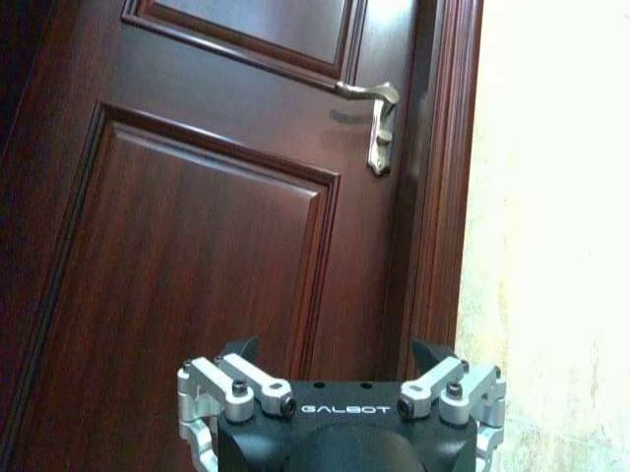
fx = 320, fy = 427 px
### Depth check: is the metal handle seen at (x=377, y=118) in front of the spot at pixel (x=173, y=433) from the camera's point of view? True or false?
False.

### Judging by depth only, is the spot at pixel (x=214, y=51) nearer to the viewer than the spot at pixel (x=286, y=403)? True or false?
False.

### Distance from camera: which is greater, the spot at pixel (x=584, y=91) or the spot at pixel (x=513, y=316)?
spot at pixel (x=584, y=91)

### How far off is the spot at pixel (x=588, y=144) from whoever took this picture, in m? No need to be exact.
0.57

